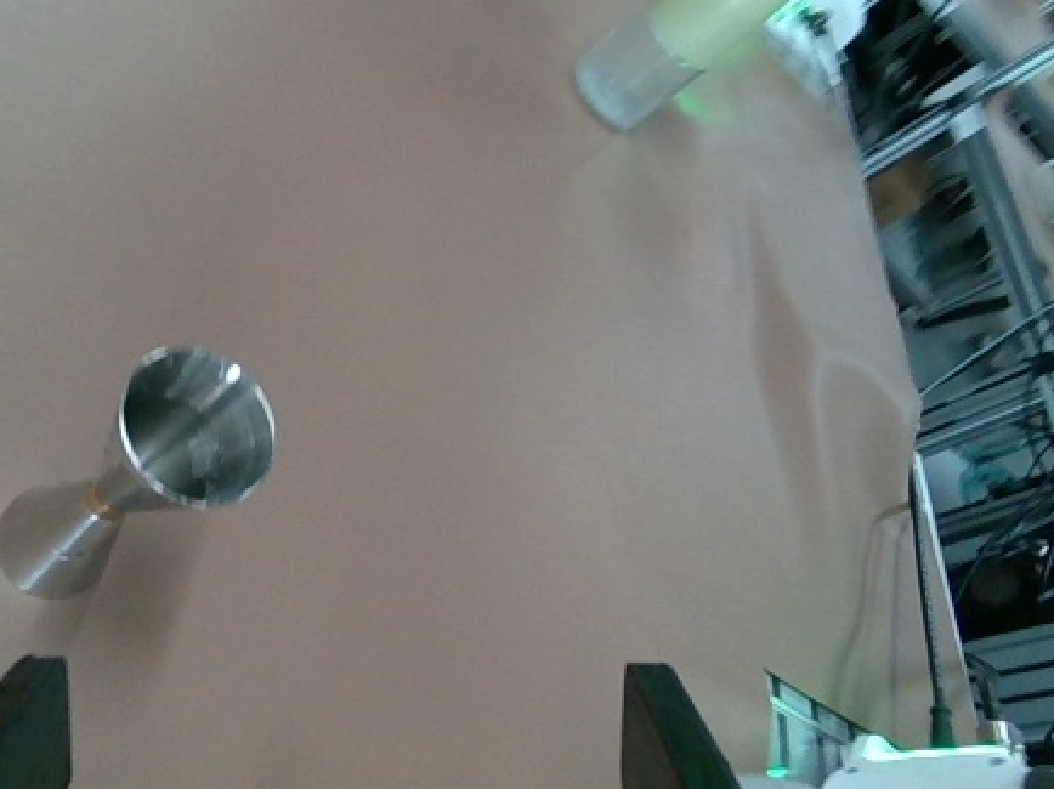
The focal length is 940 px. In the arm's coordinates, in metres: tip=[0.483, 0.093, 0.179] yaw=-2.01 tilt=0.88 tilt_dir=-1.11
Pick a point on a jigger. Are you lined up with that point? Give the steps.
Jigger: at (193, 445)
Where the gripper would land if lowered straight down: (16, 786)
Error right in the picture ≈ 0.008 m
Error up in the picture ≈ 0.086 m
Picture right, in the arm's axes = (cos(yaw), sin(yaw)) = (cos(-2.01), sin(-2.01)) = (-0.425, -0.905)
Picture up, in the arm's axes = (-sin(yaw), cos(yaw)) = (0.905, -0.425)
Move = error right × picture right + error up × picture up = 0.008 × (-0.425, -0.905) + 0.086 × (0.905, -0.425) = (0.074, -0.044) m
Goal = tip + move = (0.483, 0.093) + (0.074, -0.044) = (0.557, 0.049) m
Distance to move = √(0.074² + (-0.044)²) = 0.086 m
Lined up (within 0.02 m)? 0.086 ≥ 0.02, so no
